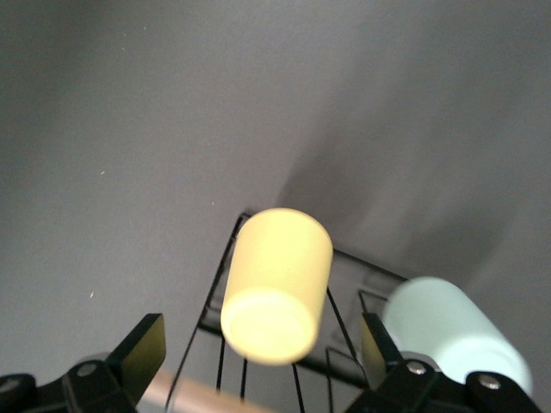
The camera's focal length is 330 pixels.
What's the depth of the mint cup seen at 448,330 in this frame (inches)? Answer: Approximately 8.2 inches.
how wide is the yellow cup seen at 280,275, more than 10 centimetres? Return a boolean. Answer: false
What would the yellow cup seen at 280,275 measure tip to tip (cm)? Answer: Best guess, 10.3 centimetres.
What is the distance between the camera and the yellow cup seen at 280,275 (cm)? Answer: It's about 19.4 centimetres away.
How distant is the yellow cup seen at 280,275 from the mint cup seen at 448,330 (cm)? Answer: They're about 11.4 centimetres apart.
